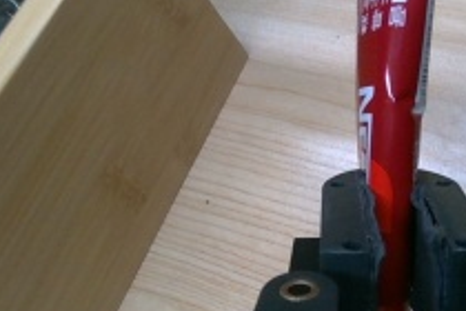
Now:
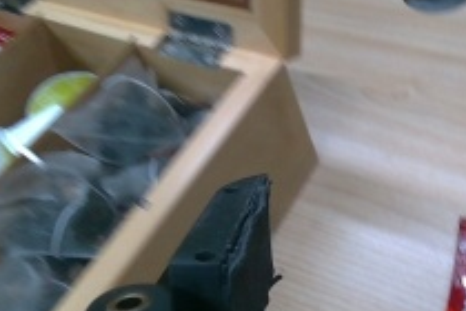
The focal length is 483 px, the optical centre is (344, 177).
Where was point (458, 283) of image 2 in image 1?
hidden
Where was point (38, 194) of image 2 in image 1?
out of view
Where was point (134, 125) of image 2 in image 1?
out of view
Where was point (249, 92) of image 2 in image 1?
out of view
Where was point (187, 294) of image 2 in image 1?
on the gripper
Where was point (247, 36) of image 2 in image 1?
out of view
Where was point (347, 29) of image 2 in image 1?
out of view
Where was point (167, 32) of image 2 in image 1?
out of view
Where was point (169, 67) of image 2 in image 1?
out of view
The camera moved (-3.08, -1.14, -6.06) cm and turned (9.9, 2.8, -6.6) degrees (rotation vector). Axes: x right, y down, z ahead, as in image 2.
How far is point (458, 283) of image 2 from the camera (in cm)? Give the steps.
In image 1: hidden, so can't triangulate
Depth by eye ≈ 20.2 cm
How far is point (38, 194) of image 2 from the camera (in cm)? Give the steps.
In image 1: out of view, so can't triangulate
Depth by eye ≈ 18.5 cm
